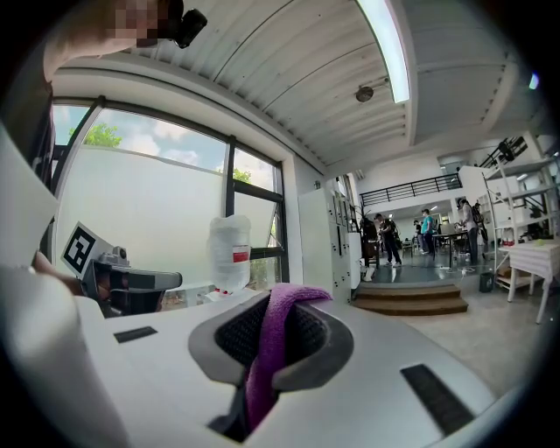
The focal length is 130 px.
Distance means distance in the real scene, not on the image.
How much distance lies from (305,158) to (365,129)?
46.76 inches

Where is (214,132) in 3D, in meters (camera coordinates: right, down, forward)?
(-0.789, -1.194, 1.374)

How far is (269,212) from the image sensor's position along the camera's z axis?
77.86 inches

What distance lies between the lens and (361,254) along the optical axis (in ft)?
7.949

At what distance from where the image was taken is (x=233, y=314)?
0.218 ft

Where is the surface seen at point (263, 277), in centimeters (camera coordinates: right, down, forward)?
(-18.8, 71.9, 178.3)

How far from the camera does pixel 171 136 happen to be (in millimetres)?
1022

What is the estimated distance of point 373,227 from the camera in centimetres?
260.5

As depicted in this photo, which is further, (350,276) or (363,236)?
(363,236)

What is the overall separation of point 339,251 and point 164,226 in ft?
6.701

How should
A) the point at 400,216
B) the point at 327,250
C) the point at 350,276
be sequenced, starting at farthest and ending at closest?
the point at 400,216
the point at 350,276
the point at 327,250

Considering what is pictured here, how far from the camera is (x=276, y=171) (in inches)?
86.74

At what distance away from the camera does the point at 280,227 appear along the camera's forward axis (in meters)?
2.030

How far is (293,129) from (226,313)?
238.9cm

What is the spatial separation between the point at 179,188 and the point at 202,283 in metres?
0.963

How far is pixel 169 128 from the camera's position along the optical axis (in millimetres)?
991

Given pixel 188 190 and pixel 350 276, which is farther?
pixel 350 276
